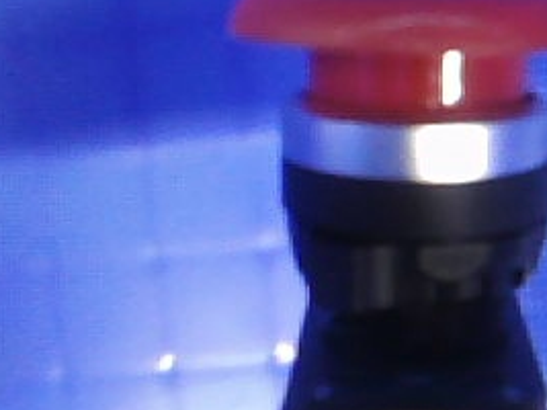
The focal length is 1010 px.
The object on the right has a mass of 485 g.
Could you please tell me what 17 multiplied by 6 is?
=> 102
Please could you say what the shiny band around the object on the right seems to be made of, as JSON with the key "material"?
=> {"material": "metal"}
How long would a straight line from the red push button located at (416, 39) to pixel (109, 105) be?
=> 11.7cm or so.
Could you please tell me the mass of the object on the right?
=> 485 g
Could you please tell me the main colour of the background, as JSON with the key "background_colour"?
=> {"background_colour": "blue"}
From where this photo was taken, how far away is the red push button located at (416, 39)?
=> Depth: 8.8cm.
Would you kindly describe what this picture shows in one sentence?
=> A blurry close-up shows a red mushroom-shaped push button with a shiny silver ring and a black body, in front of a blue background with faint grid lines.
